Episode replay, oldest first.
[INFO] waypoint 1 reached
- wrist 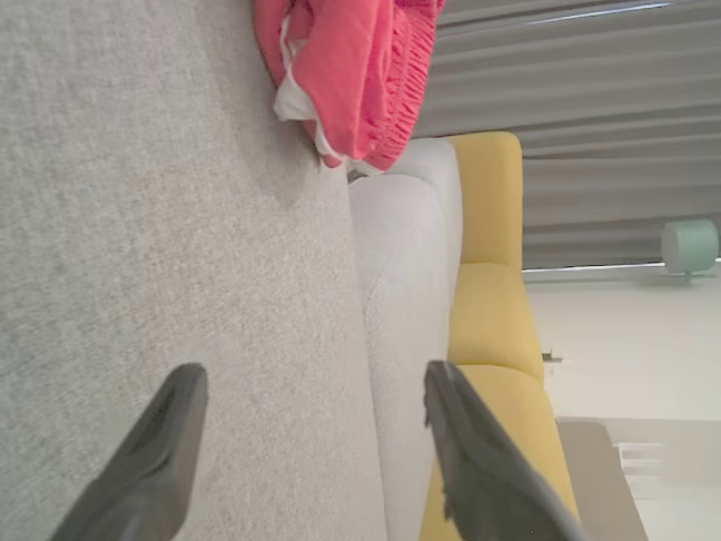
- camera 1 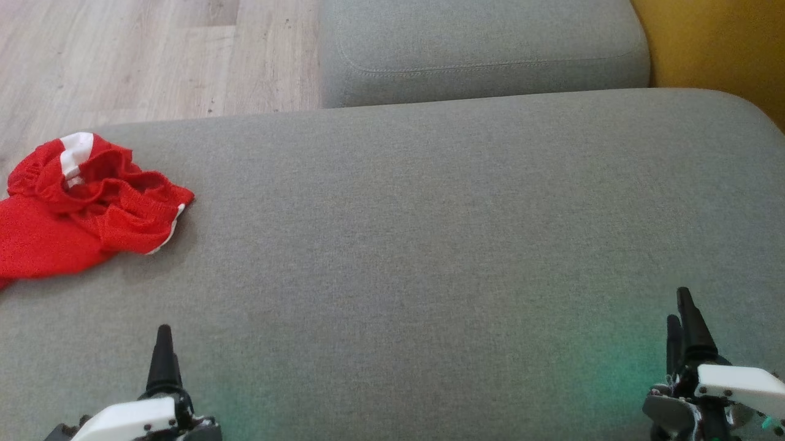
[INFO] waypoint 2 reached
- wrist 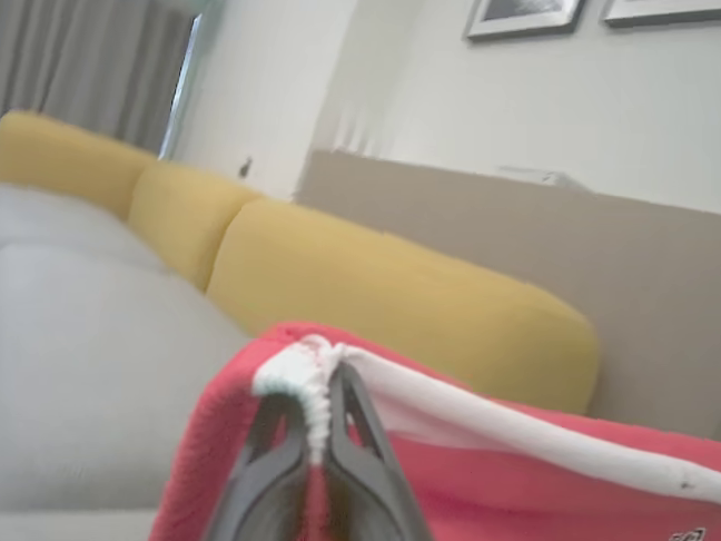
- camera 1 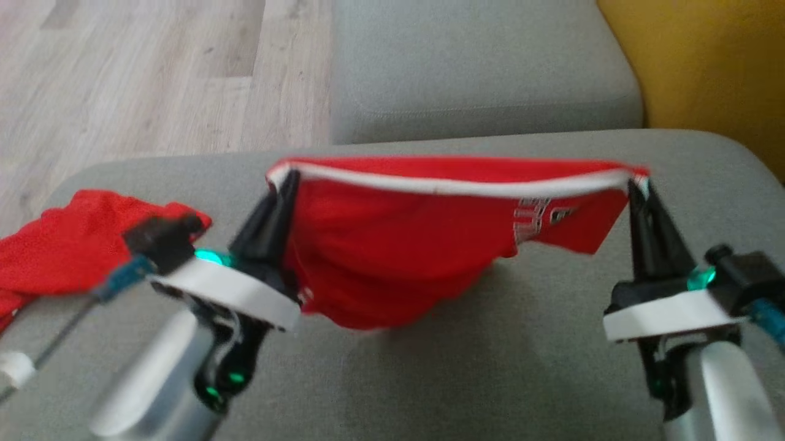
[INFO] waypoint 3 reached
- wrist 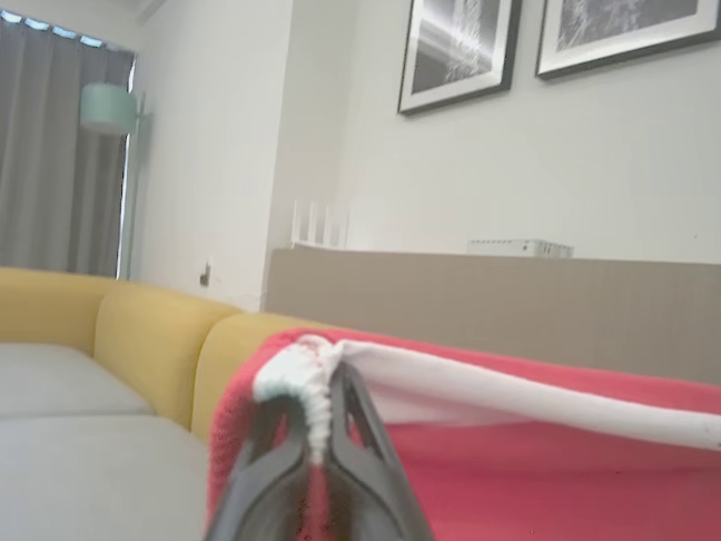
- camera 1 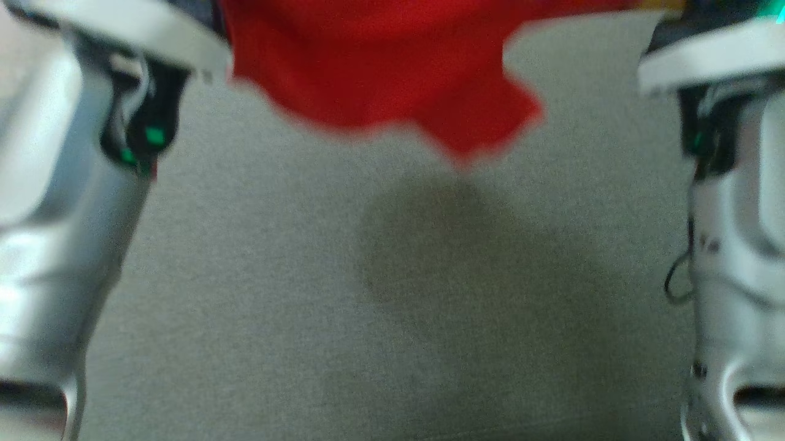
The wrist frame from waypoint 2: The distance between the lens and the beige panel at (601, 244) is 107.3 cm.
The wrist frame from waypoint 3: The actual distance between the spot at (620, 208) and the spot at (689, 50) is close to 33.7 cm.
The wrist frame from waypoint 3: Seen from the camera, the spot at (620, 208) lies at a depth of 127.6 cm.
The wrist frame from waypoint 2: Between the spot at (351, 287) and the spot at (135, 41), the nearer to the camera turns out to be the spot at (351, 287).
